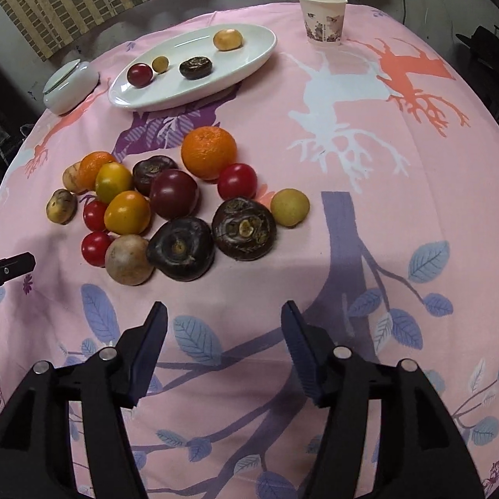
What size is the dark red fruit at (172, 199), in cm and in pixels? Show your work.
Physical size ≈ 3.9 cm
Edges: (166, 219), (182, 171)
Size in pixels = √((182 - 166)² + (219 - 171)²) = 51 px
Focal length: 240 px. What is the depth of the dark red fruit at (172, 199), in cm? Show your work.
Distance from the camera = focal length · physical size / size in pixels = 240 · 3.9 / 51 = 18.4 cm
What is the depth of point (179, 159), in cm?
22.2
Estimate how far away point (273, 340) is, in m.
0.145
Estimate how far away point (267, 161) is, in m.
0.194
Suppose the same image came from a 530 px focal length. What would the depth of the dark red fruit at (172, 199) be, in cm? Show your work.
Distance from the camera = focal length · physical size / size in pixels = 530 · 3.9 / 51 = 40.5 cm
